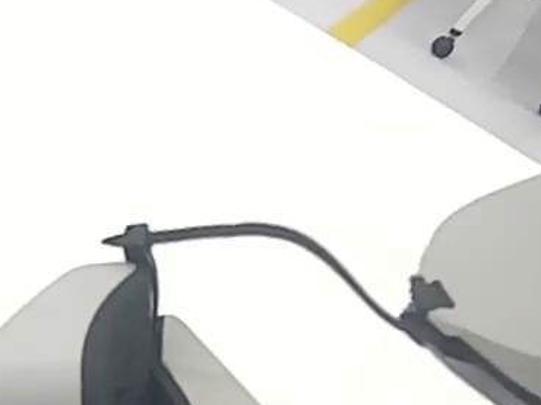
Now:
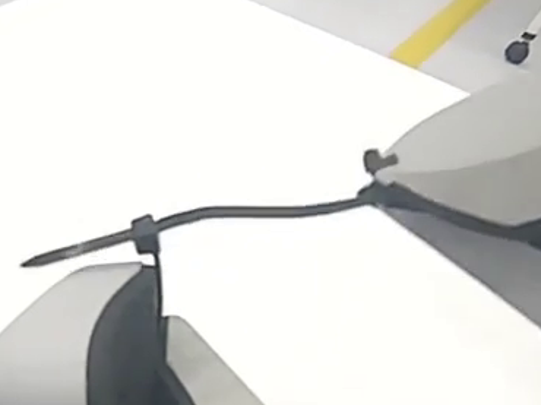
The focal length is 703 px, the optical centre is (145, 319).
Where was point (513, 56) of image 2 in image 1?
[439, 50]
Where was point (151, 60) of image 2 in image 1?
[105, 15]
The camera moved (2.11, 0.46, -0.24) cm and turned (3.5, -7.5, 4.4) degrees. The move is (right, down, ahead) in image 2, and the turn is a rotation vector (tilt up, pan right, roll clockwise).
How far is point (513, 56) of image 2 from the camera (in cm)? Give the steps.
Same point in image 1: (439, 50)
Lens distortion: too large to triangulate
Depth by eye ~ 210.2 cm
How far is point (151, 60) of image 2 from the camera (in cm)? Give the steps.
Same point in image 1: (105, 15)
Lens distortion: small
Without the rotation = (105, 15) rotated by (-3.5, 7.5, -4.4) degrees = (176, 65)
Parallax in x = 176 - 151 = 25 px
Pixels from centre = 176 - 145 = 31 px
Depth = (focal length * move right - pixels from centre * move ahead) / parallax = (703 * 2.11 - 31 * (-0.24)) / 25 = (1483.33 - (-7.44)) / 25 = 1490.77 / 25 = 59.6 cm
